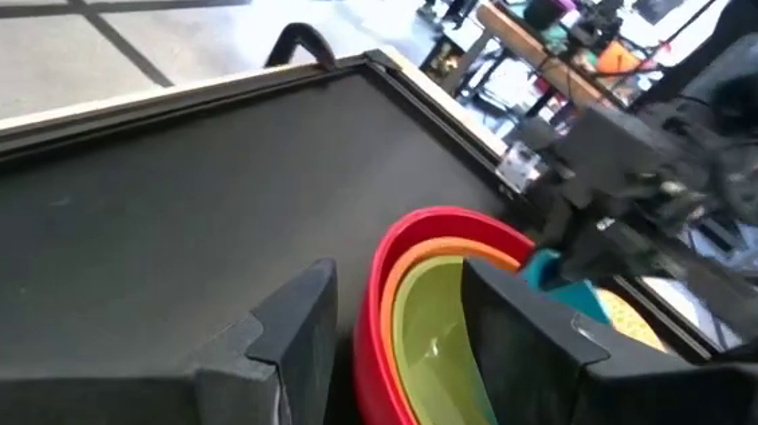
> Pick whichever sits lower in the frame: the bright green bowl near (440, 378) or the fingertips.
The bright green bowl near (440, 378)
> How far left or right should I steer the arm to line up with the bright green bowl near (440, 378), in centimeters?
Right: 5.4 centimetres
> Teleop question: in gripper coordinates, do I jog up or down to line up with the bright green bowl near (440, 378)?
Down
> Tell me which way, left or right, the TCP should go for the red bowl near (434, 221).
Right
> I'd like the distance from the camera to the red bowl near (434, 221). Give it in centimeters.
35.7 centimetres
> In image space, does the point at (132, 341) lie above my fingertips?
No
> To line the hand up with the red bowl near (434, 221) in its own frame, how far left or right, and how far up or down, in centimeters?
Right: 5.0 centimetres, down: 7.9 centimetres
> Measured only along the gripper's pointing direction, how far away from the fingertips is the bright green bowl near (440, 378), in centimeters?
18.1 centimetres
